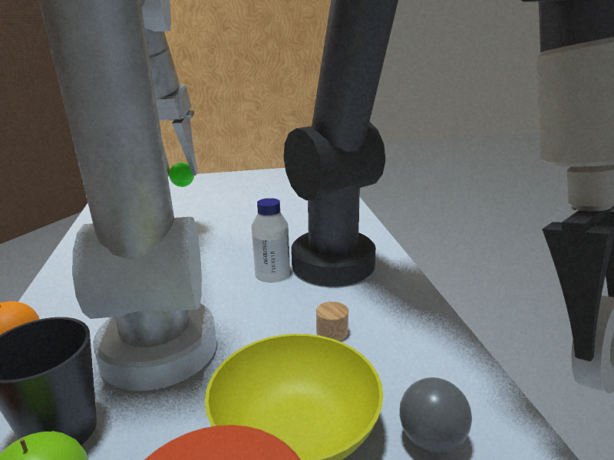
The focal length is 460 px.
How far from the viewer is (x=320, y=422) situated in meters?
0.403

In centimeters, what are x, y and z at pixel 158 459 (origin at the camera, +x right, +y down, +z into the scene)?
(-6.5, 10.1, 20.4)

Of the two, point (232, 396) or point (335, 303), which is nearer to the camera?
point (232, 396)

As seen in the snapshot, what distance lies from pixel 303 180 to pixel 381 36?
7.50 inches

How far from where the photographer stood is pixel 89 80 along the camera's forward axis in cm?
34.4

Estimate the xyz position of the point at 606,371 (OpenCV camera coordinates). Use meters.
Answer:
(0.216, 0.102, 0.334)

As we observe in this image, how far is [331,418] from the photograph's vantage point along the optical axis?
406 millimetres

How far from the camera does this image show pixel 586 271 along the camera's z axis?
0.301 metres

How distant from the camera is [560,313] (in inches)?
80.90

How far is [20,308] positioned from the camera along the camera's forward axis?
0.487m

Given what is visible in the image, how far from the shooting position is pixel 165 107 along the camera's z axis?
0.656m

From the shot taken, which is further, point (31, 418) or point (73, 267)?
point (73, 267)

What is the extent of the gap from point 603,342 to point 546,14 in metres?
0.224

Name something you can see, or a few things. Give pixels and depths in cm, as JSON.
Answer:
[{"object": "bowl", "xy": [298, 393], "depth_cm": 43.3}, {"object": "cup", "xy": [53, 389], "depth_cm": 34.8}, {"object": "bottle", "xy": [270, 242], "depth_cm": 60.3}, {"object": "cylinder", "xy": [332, 320], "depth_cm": 49.7}]

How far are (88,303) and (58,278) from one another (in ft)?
0.918

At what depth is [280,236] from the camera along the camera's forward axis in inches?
23.82

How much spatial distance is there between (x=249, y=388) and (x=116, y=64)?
0.965 ft
